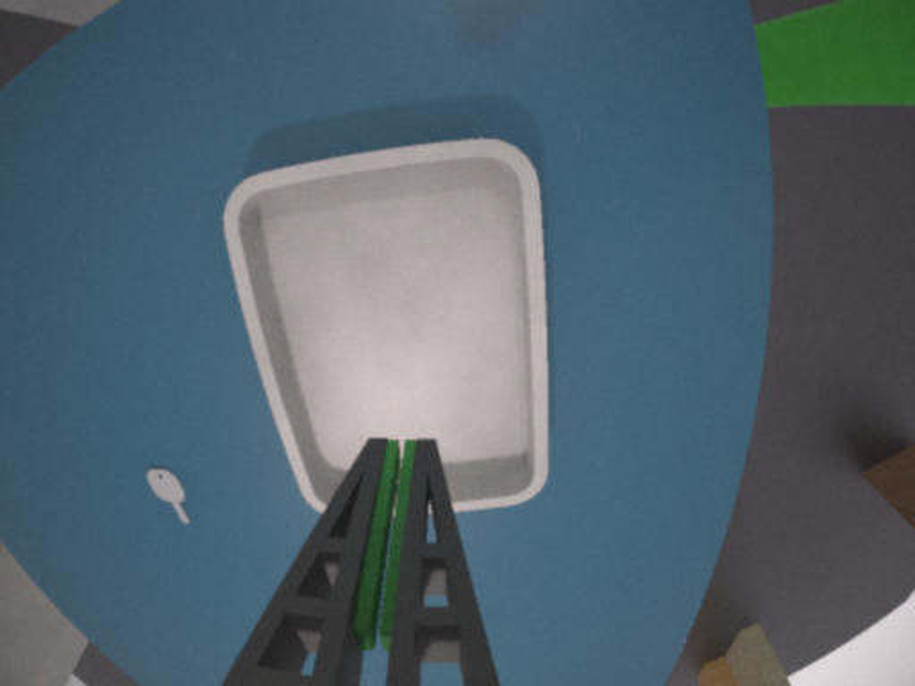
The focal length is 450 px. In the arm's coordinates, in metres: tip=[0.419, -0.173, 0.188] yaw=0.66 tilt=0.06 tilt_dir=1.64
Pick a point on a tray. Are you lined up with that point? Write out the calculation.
Tray: at (401, 311)
Where the gripper would land: (422, 294)
Error right in the image ≈ -0.009 m
Error up in the image ≈ -0.008 m
Image right, in the arm's axes = (cos(yaw), sin(yaw)) = (cos(0.66), sin(0.66)) = (0.790, 0.613)
Image up, in the arm's axes = (-sin(yaw), cos(yaw)) = (-0.613, 0.790)
Move = error right * image right + error up * image up = -0.009 * (0.790, 0.613) + (-0.008) * (-0.613, 0.790) = (-0.002, -0.012) m
Goal = tip + move = (0.419, -0.173) + (-0.002, -0.012) = (0.417, -0.185) m
Distance to move = sqrt((-0.002)^2 + (-0.012)^2) = 0.012 m
Lined up (within 0.02 m)? 0.012 < 0.02, so yes
